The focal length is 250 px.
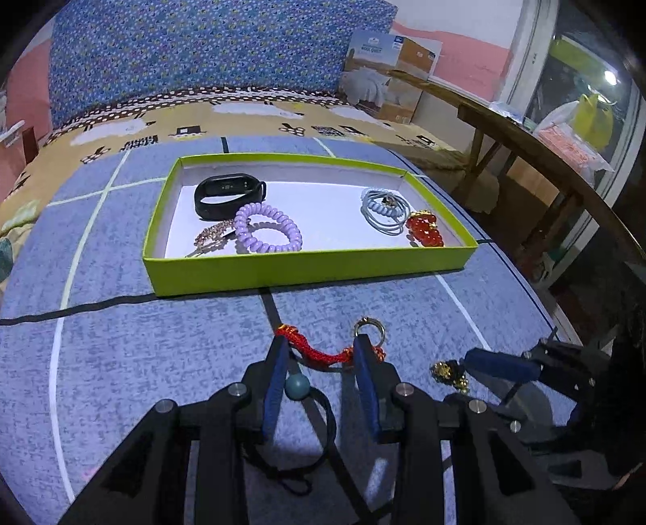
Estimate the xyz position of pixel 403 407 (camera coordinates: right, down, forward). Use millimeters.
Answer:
(27, 42, 70)

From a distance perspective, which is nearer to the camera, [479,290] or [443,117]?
[479,290]

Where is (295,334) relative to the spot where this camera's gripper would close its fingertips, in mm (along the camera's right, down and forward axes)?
(-13, -2, 8)

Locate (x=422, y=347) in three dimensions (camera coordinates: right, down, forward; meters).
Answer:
(0.073, 0.049, 0.160)

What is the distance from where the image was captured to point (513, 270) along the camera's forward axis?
27.2cm

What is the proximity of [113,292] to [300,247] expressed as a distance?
14.5 cm

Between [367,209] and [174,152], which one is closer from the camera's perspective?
[367,209]

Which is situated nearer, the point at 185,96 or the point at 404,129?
the point at 185,96

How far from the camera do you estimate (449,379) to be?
0.465 ft

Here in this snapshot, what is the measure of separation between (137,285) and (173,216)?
78 millimetres

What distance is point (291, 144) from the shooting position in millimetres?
343

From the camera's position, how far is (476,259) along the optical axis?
0.840 ft

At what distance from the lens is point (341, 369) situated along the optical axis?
136mm

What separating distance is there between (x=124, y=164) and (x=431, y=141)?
1.211m

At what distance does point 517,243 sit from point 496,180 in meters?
0.334

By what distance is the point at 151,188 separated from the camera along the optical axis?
212 mm

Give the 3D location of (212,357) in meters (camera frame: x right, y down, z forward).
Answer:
(-0.059, 0.044, 0.123)

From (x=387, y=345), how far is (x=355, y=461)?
0.078m

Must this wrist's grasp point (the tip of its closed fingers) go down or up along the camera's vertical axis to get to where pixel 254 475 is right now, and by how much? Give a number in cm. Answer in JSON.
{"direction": "down", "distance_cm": 5.8}

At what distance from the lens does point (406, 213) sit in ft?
0.820

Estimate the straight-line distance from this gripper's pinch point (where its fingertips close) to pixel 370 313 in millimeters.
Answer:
54

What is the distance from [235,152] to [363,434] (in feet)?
1.121

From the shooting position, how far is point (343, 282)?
0.182 metres

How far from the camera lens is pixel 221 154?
8.59 inches

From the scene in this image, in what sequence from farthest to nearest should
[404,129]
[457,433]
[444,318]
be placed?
[404,129] → [444,318] → [457,433]

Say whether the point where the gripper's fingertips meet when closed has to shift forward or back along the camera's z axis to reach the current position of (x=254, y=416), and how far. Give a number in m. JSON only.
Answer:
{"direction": "back", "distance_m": 0.062}

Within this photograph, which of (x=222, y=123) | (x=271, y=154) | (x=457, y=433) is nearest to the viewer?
(x=457, y=433)
